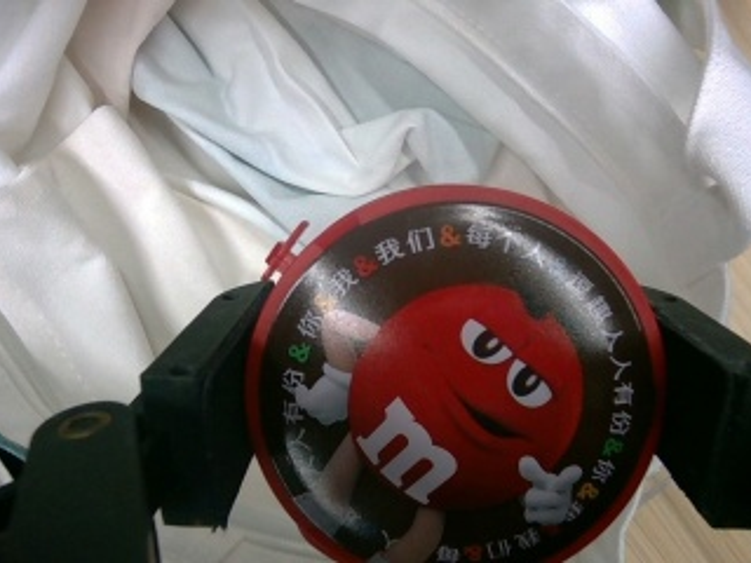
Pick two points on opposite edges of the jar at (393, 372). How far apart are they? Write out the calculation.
Actual size ≈ 5.7 cm
Edge pixels: (247, 372), (662, 372)
Size in pixels = 662 − 247 = 415 px
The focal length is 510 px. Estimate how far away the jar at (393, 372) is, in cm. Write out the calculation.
Distance from the camera = focal length × actual size / size in pixels = 510 × 5.7 / 415 = 7.0 cm
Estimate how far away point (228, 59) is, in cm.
22.5
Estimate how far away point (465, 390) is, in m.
0.067
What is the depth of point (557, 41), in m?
0.172
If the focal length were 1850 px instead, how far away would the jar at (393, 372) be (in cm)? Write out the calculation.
Distance from the camera = focal length × actual size / size in pixels = 1850 × 5.7 / 415 = 25.4 cm
